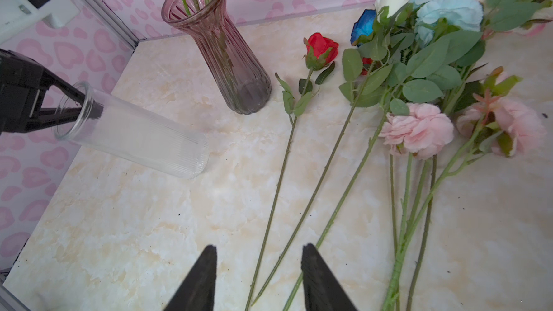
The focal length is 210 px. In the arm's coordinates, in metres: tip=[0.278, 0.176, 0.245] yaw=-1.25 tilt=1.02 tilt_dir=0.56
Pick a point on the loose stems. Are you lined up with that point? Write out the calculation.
Loose stems: pixel (283, 176)
Spot straight below the gripper: (316, 258)
Error right in the picture ≈ -0.039 m
Error up in the picture ≈ 0.115 m
Picture right, in the arm's axes = (cos(yaw), sin(yaw)) = (cos(-1.25), sin(-1.25)) = (0.315, -0.949)
Picture up, in the arm's axes = (-sin(yaw), cos(yaw)) = (0.949, 0.315)
Move = error right × picture right + error up × picture up = -0.039 × (0.315, -0.949) + 0.115 × (0.949, 0.315) = (0.097, 0.073) m
Goal = tip + move = (0.278, 0.176) + (0.097, 0.073) = (0.375, 0.249) m
Distance to move = √(0.097² + 0.073²) = 0.121 m
Lined up (within 0.02 m)? 0.121 ≥ 0.02, so no
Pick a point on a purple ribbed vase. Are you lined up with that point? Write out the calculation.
Purple ribbed vase: pixel (229, 56)
Spot straight below the gripper: (316, 258)
Error right in the picture ≈ -0.080 m
Error up in the picture ≈ 0.257 m
Picture right, in the arm's axes = (cos(yaw), sin(yaw)) = (cos(-1.25), sin(-1.25)) = (0.315, -0.949)
Picture up, in the arm's axes = (-sin(yaw), cos(yaw)) = (0.949, 0.315)
Move = error right × picture right + error up × picture up = -0.080 × (0.315, -0.949) + 0.257 × (0.949, 0.315) = (0.219, 0.157) m
Goal = tip + move = (0.278, 0.176) + (0.219, 0.157) = (0.497, 0.333) m
Distance to move = √(0.219² + 0.157²) = 0.269 m
Lined up (within 0.02 m)? 0.269 ≥ 0.02, so no
